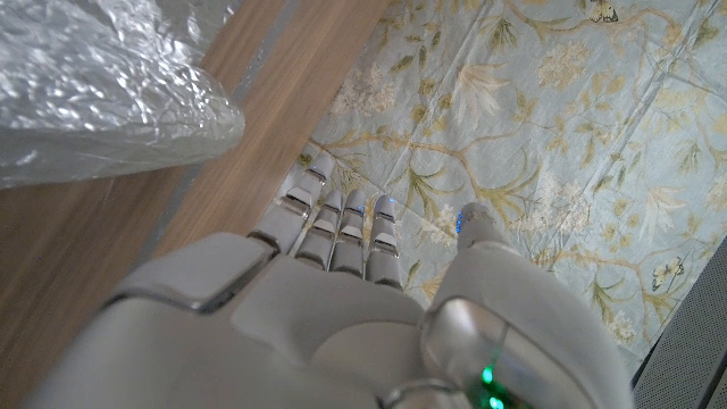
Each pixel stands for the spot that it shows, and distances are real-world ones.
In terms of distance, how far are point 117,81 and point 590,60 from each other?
643 millimetres

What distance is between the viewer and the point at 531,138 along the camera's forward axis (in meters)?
0.47

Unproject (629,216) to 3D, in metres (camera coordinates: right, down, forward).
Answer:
(0.513, 0.006, 0.497)

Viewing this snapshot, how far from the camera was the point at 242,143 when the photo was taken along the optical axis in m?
0.29

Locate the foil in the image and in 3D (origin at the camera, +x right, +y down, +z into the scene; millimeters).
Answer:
(101,86), at (-104, -46, 99)

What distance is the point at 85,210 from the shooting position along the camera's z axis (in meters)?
0.16

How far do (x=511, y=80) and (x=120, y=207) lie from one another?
572 millimetres

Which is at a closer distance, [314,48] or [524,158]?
[314,48]

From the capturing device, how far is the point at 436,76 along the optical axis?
0.48 meters

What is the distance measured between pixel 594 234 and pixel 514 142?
9.29 inches

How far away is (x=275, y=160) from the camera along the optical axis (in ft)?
1.33

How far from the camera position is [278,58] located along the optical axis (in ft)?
0.89

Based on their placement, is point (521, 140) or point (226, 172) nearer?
point (226, 172)

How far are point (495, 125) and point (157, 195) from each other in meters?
0.51

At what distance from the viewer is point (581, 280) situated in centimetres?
50.8

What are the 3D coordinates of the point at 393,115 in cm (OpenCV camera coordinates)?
(4.8, -17.5, 48.9)

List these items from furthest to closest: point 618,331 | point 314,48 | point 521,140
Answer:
point 618,331 → point 521,140 → point 314,48

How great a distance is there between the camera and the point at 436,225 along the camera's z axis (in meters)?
0.50
